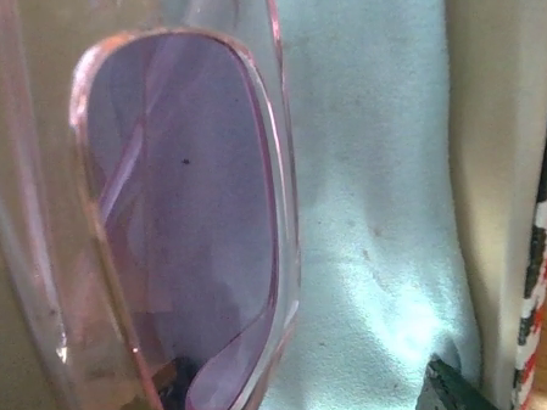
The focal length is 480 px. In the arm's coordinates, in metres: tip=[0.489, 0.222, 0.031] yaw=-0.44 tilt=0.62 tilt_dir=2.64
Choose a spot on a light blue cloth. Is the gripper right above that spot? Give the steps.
Light blue cloth: pixel (384, 304)
Going straight down, the gripper lands at: (338, 346)
Error right in the image ~ 0.009 m
Error up in the image ~ 0.013 m
Image right, in the arm's axes = (cos(yaw), sin(yaw)) = (cos(-0.44), sin(-0.44)) = (0.905, -0.426)
Image up, in the arm's axes = (-sin(yaw), cos(yaw)) = (0.426, 0.905)
Move = error right * image right + error up * image up = 0.009 * (0.905, -0.426) + 0.013 * (0.426, 0.905) = (0.014, 0.008) m
Target = tip + move = (0.489, 0.222) + (0.014, 0.008) = (0.503, 0.230) m
Distance to move = sqrt(0.014**2 + 0.008**2) = 0.016 m
Lined up (within 0.02 m)? 0.016 < 0.02, so yes
